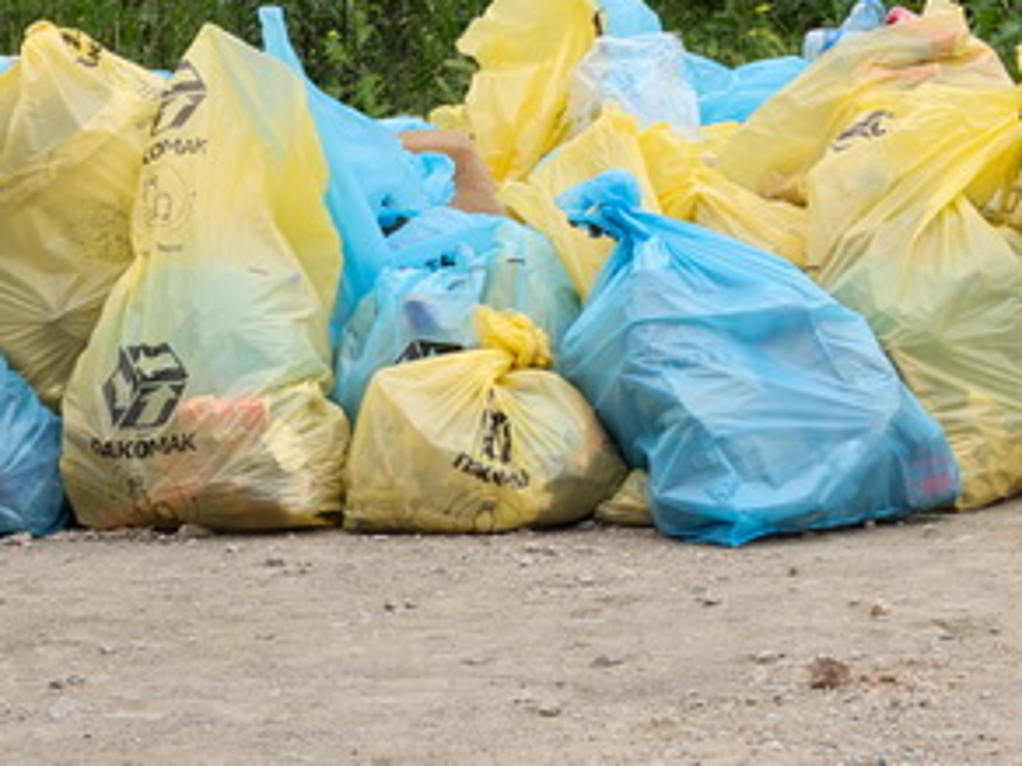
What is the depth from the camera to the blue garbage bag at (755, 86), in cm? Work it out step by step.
Edges: (688, 65), (808, 62)
Actual size across the view ≈ 24.5 cm
Apparent size = √((808 − 688)² + (65 − 62)²) = 120 px
Focal length ≈ 6040 px
Depth = focal length × actual size / apparent size = 6040 × 24.5 / 120 = 1233.2 cm
